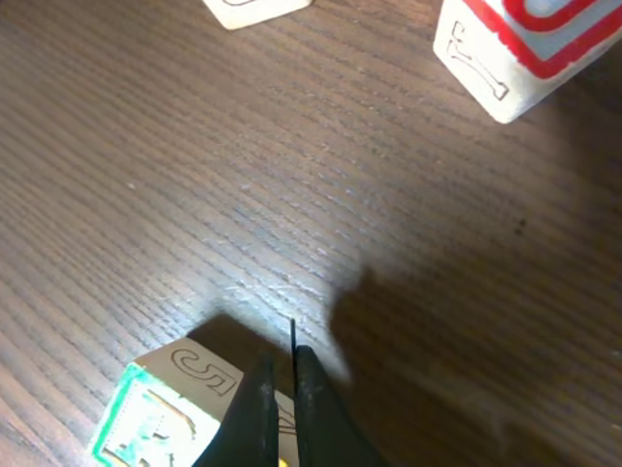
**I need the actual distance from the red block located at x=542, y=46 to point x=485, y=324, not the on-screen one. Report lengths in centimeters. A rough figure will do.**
7 cm

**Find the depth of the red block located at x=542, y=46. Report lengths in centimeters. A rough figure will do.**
9 cm

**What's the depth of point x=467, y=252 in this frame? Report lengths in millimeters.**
117 mm

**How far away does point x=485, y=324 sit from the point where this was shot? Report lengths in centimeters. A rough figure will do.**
12 cm

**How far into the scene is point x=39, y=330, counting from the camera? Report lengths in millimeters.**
140 mm

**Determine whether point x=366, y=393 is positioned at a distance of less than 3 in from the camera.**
No

